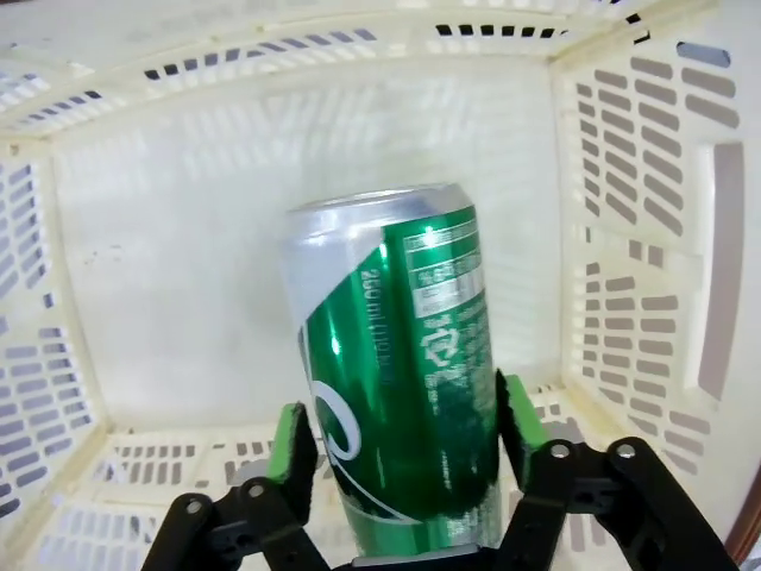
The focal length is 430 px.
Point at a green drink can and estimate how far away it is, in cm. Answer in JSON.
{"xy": [384, 273], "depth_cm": 10.1}
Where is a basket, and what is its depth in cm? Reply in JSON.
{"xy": [168, 125], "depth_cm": 23.6}
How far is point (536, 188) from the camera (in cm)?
26.5
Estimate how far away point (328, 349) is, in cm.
10.8
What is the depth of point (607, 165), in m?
0.212
